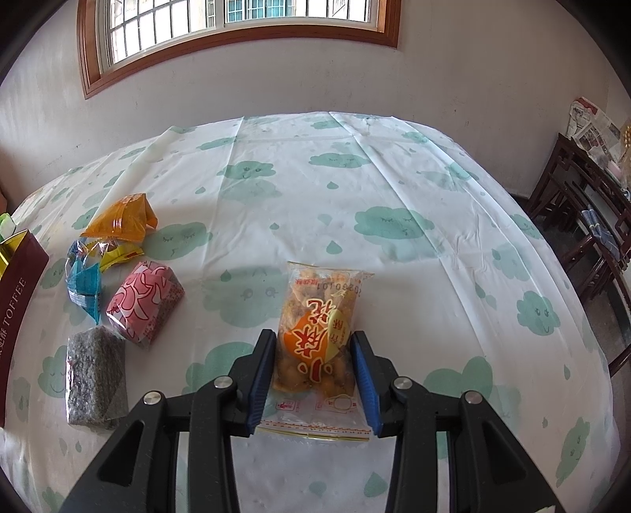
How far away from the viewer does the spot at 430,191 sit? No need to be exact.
23cm
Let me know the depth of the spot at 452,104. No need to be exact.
85cm
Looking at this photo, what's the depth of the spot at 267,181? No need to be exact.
23cm
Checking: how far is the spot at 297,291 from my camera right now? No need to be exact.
13cm
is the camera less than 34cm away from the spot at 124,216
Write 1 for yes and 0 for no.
1
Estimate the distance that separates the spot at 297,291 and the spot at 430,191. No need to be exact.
20cm
